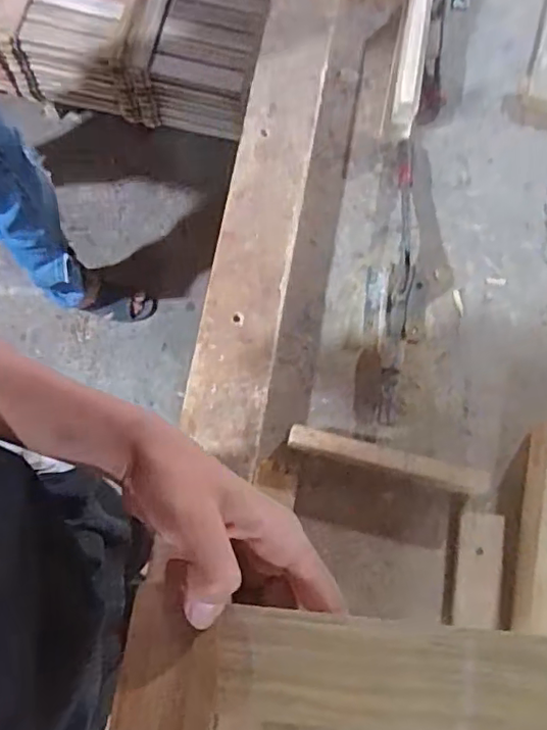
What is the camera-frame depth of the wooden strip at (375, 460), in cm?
69.2
